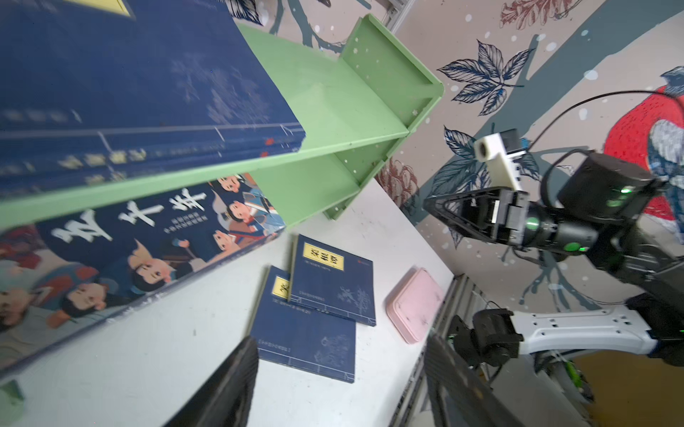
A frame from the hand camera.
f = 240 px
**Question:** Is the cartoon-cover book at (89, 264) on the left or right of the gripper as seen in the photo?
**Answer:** left

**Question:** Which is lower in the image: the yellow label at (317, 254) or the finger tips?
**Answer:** the finger tips

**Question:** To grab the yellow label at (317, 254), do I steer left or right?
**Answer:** left

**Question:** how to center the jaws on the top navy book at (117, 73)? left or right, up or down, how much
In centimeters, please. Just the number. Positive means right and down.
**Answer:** [-10.6, -9.0]

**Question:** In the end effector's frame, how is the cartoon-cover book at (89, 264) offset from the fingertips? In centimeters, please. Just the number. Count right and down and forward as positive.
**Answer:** [-19.0, 3.1, 8.7]

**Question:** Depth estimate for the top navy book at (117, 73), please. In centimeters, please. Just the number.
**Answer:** 11.6

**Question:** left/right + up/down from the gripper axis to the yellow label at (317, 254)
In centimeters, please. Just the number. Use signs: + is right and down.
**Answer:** [-4.2, 20.6]

